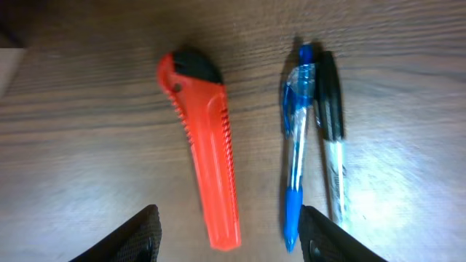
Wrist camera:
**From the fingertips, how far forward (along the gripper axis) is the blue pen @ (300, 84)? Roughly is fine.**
6 cm

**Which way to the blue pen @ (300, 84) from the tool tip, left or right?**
Right

